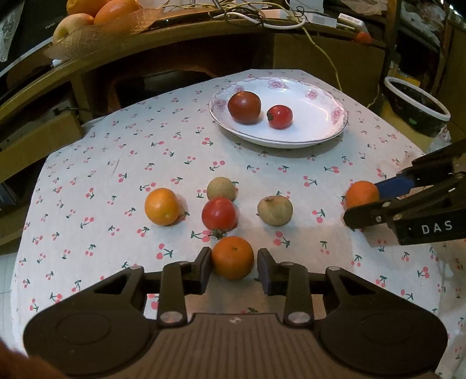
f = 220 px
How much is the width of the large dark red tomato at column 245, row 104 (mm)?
41 mm
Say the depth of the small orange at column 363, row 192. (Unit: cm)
16.4 cm
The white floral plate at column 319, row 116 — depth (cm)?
27.3 cm
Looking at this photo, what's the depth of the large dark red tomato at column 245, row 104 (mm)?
244 mm
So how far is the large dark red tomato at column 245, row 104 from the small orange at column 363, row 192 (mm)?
168 mm
